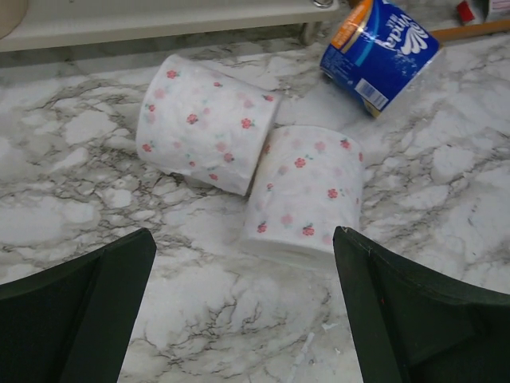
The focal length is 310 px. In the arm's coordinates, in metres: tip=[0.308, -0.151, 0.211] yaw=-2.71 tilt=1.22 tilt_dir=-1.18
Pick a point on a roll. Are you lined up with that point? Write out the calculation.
Roll: at (205, 121)
Where the gripper would land if lowered vertically: (225, 274)
Offset right in the image ≈ -0.025 m
Offset up in the image ≈ 0.122 m
Image right, in the arm's axes = (cos(yaw), sin(yaw)) = (cos(-2.71), sin(-2.71)) = (-0.908, -0.418)
Image up, in the arm's axes = (-sin(yaw), cos(yaw)) = (0.418, -0.908)
Move = offset right · image right + offset up · image up = -0.025 · (-0.908, -0.418) + 0.122 · (0.418, -0.908) = (0.074, -0.100) m
New position = tip + move = (0.308, -0.151) + (0.074, -0.100) = (0.382, -0.251) m
Length of the move = √(0.074² + (-0.100)²) = 0.124 m
Lined up (within 0.02 m)? 0.124 ≥ 0.02, so no
